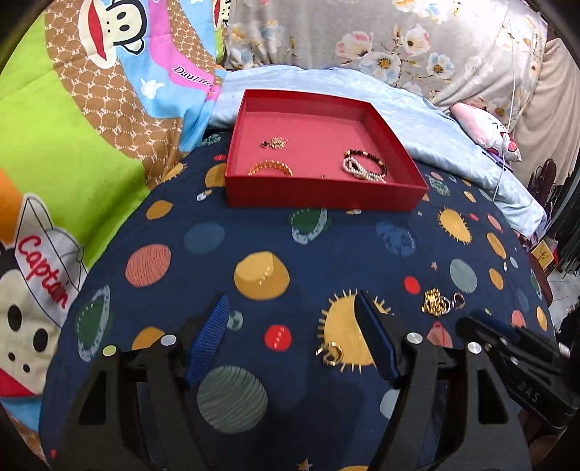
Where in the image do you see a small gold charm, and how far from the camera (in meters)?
(274,143), 0.316 meters

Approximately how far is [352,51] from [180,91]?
932mm

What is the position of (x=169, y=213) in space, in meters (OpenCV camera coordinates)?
(-0.135, -0.025, 0.222)

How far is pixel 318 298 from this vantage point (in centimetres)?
17.7

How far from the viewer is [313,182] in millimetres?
219

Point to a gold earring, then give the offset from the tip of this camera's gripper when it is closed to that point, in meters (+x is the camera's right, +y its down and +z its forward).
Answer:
(332, 353), offset (0.031, 0.052, 0.015)

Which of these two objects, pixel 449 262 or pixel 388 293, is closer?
pixel 388 293

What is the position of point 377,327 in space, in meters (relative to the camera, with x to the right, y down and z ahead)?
(0.037, 0.039, 0.083)

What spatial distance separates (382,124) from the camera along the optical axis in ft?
1.071

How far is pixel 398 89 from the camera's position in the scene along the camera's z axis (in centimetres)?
89.2

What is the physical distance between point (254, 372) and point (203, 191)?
206 millimetres

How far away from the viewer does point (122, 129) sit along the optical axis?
0.711ft

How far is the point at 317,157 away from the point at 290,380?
28.2 centimetres

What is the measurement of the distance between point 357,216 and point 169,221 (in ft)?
0.693

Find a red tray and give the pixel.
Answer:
[319,190]

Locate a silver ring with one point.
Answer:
(457, 301)

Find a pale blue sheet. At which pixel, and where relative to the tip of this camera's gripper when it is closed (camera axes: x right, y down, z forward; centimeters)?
(435, 123), offset (60.6, -50.2, 56.8)

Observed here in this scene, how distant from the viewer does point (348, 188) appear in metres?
0.228

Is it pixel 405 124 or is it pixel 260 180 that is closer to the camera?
pixel 260 180

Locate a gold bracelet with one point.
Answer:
(270, 164)

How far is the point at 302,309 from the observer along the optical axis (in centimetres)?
16.8

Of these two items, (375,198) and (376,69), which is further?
(376,69)

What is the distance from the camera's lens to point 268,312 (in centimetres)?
16.4
